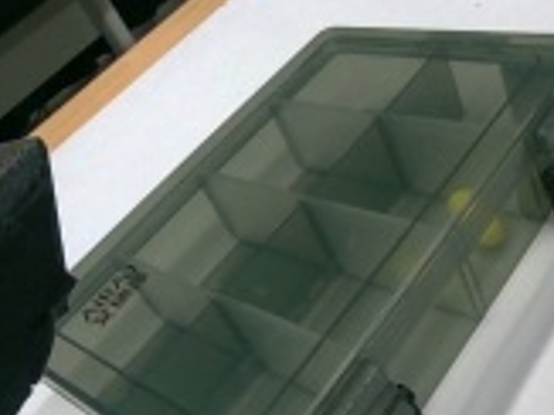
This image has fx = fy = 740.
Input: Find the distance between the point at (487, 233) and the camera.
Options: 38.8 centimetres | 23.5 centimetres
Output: 23.5 centimetres
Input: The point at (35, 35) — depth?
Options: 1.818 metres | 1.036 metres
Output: 1.818 metres
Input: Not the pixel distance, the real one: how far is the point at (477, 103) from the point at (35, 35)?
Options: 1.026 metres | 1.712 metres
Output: 1.712 metres
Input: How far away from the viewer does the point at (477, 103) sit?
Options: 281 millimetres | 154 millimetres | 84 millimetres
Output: 281 millimetres
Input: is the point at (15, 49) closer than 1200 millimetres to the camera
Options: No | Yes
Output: No
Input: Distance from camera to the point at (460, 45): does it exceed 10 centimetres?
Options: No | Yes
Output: Yes
